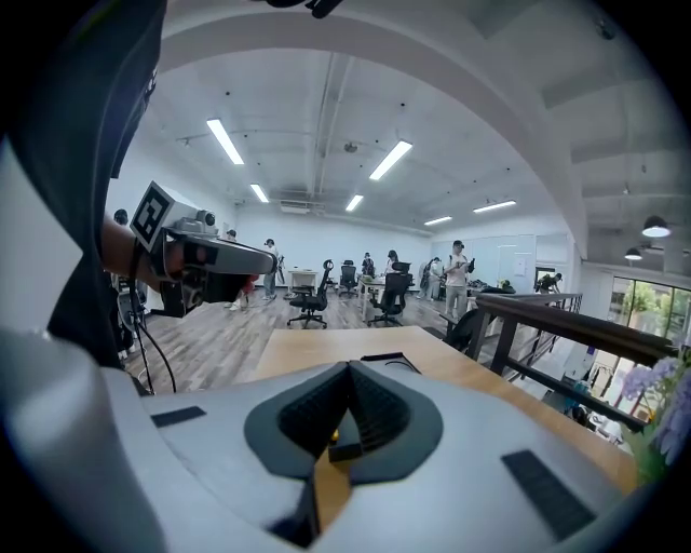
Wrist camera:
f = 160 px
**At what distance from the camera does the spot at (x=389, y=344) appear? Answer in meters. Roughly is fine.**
Approximately 0.70 m.

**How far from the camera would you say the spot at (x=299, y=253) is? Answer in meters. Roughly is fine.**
Approximately 5.46 m.

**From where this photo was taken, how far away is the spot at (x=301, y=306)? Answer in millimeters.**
The camera is 2508 mm from the spot at (x=301, y=306).

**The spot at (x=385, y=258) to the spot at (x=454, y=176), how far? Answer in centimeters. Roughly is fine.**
Just about 354 cm.

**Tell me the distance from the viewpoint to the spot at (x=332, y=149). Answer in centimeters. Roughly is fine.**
Maybe 298 cm.

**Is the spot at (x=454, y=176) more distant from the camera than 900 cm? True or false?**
false

